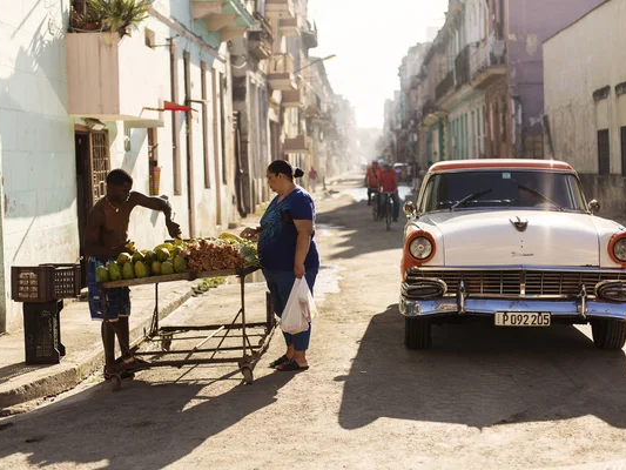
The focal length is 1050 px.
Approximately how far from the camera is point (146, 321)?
1043cm

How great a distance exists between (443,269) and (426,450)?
2624 mm

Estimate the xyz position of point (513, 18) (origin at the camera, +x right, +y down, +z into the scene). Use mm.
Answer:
(6558, -7076, 34081)

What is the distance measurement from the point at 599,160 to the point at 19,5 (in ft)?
61.2

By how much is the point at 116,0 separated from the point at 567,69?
19176 mm

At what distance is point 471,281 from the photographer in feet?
26.4

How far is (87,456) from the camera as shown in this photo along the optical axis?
5796 mm

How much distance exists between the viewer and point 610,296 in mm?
7861

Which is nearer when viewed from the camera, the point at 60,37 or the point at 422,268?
the point at 422,268

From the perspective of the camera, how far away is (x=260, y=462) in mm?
5508

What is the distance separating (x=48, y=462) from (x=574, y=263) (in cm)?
418

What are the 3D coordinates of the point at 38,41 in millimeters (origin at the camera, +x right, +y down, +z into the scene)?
(-2919, -2052, 11145)

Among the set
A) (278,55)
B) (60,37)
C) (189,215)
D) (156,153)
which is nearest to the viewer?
(60,37)

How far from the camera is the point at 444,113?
55515 millimetres

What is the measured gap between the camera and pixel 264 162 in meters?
36.2

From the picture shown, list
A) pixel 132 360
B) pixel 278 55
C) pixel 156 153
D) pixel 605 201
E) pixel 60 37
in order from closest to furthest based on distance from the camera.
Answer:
1. pixel 132 360
2. pixel 60 37
3. pixel 156 153
4. pixel 605 201
5. pixel 278 55

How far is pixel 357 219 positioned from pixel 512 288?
67.1 ft

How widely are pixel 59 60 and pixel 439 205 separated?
5.00 metres

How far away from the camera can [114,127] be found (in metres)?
14.2

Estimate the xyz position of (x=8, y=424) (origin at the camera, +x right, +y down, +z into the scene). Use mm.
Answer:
(-1963, 1224, 6774)

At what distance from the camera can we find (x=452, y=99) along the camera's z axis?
1897 inches

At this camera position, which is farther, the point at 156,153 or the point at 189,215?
the point at 189,215

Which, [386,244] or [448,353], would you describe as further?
[386,244]
